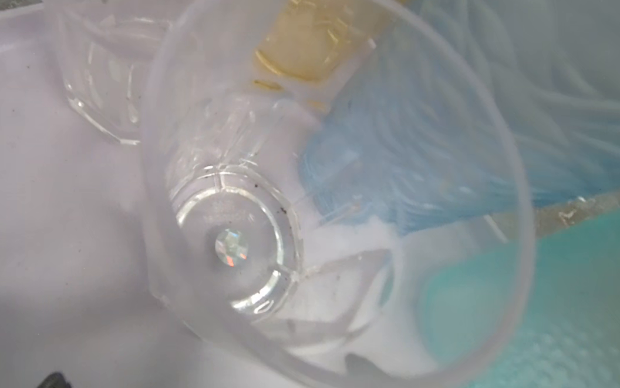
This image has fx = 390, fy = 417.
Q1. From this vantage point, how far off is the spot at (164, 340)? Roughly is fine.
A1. ~135 millimeters

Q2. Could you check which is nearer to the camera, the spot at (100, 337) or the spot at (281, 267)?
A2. the spot at (100, 337)

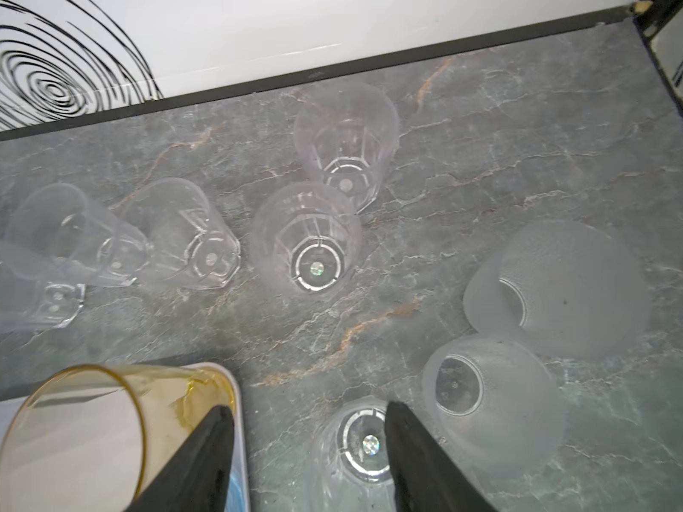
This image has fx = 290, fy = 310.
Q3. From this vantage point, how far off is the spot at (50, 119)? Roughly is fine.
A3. ~391 millimeters

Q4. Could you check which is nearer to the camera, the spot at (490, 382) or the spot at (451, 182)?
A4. the spot at (490, 382)

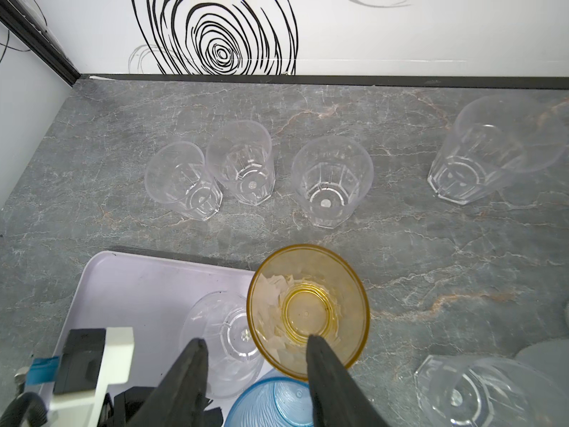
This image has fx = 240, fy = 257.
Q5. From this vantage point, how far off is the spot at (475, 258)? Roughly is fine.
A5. ~304 millimeters

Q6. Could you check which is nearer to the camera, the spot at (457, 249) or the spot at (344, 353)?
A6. the spot at (344, 353)

